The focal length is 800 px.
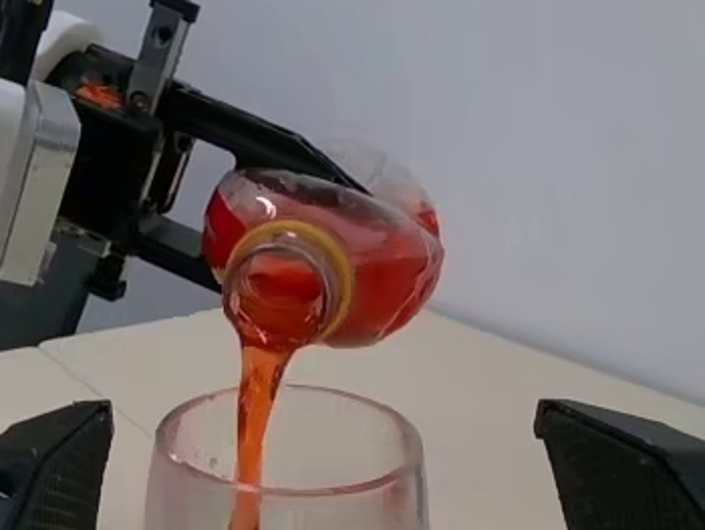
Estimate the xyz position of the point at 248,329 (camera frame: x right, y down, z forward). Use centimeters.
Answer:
(-2.4, 1.5, 18.5)

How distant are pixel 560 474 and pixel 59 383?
60.9 cm

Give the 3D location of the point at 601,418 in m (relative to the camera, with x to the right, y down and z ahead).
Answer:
(0.028, 0.018, 0.093)

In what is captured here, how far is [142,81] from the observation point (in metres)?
0.223

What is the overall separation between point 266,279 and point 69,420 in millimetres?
94

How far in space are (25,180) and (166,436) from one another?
0.074 meters

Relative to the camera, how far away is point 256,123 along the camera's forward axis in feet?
0.769

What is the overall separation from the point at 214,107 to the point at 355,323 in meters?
0.085

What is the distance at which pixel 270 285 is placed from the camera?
181mm

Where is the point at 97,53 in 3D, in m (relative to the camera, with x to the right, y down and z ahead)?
(-0.075, -0.062, 0.235)

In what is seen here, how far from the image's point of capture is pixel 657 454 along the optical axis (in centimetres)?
7.9

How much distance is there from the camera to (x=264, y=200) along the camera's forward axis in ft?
0.627

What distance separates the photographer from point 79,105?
0.215 meters

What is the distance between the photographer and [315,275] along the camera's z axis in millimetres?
181

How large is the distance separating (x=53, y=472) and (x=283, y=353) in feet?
0.385

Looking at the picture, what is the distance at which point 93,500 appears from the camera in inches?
3.57

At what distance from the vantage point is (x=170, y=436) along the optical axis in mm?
202
